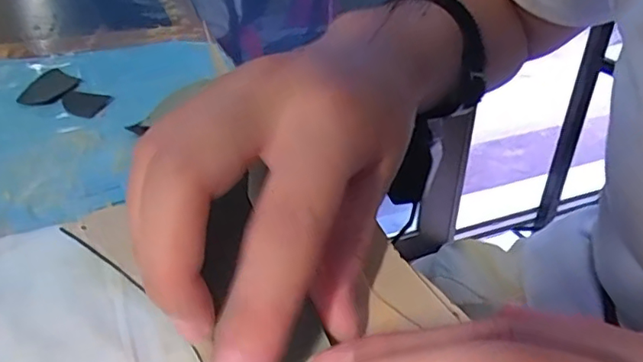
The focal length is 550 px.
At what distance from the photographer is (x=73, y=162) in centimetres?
25.9

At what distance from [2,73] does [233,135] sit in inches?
11.11

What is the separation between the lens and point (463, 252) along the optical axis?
39.4 centimetres

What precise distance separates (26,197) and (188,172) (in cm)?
13.5

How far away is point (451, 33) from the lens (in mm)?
289

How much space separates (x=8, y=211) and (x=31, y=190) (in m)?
0.015

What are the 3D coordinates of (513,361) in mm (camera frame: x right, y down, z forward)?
(35, 33, 101)

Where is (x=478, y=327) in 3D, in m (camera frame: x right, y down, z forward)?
(0.036, 0.034, 0.127)

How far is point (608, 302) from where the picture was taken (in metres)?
0.297

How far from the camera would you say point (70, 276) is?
19.4 cm

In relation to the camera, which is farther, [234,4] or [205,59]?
[234,4]

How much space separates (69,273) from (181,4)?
0.376 m

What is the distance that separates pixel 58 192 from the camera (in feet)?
0.786

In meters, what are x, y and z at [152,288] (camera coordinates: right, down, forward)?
(-0.044, 0.028, 0.144)

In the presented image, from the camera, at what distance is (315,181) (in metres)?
0.141

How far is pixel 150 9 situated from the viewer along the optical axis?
1.571ft

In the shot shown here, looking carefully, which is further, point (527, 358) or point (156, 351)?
point (156, 351)

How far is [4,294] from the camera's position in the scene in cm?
18.3

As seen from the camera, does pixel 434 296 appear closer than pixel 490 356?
No

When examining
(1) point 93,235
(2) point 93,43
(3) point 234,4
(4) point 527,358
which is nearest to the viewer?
(4) point 527,358

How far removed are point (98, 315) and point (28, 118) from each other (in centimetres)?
16.2

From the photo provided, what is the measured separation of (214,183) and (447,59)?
0.583 ft

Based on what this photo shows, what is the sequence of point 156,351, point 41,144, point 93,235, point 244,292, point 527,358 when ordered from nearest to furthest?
point 527,358
point 244,292
point 156,351
point 93,235
point 41,144
